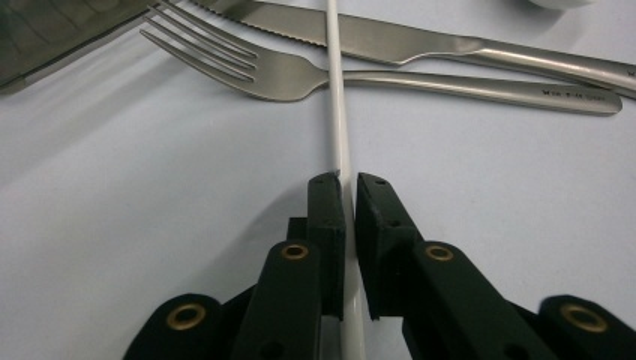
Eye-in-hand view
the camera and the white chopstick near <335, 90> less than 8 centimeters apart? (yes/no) No
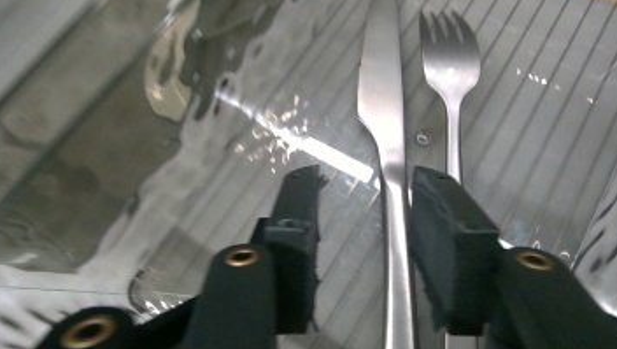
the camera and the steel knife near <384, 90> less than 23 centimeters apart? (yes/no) Yes
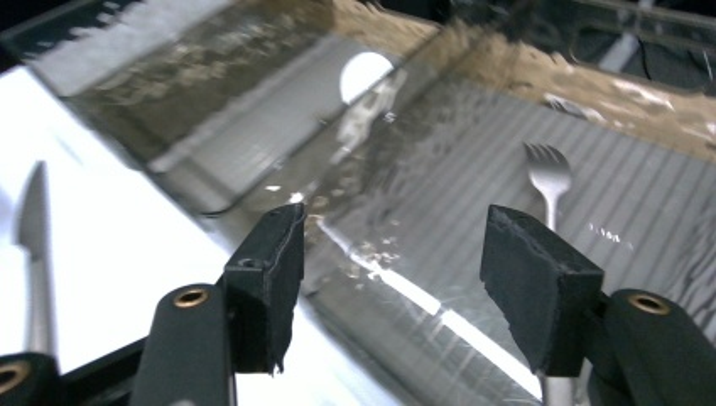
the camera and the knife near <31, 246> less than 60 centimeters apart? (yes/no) Yes
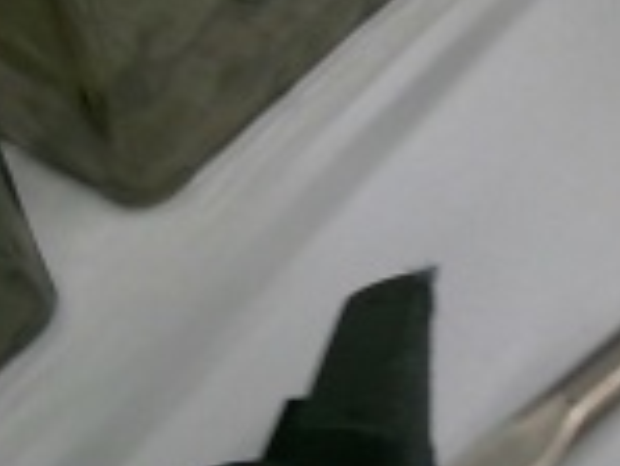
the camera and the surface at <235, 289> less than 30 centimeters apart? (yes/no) Yes
